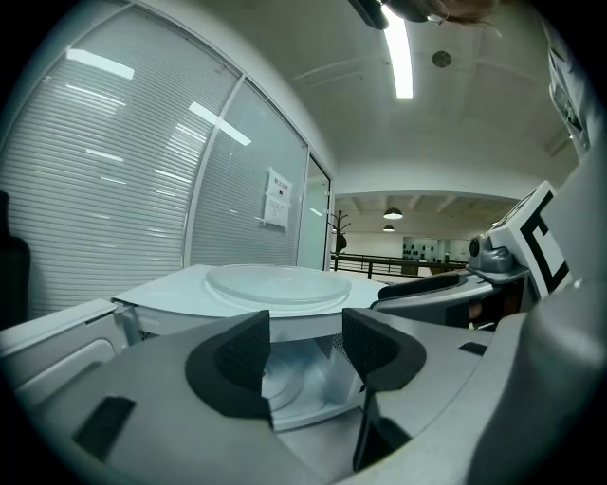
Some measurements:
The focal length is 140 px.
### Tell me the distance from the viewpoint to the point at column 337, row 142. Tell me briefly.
I'd estimate 2.44 metres.

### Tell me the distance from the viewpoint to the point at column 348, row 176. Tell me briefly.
I'd estimate 2.32 metres.

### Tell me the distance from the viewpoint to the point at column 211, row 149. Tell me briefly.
I'd estimate 0.65 metres.

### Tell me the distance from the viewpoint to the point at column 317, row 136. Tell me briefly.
I'd estimate 1.75 metres.

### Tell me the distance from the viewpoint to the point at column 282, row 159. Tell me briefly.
I'd estimate 1.20 metres.

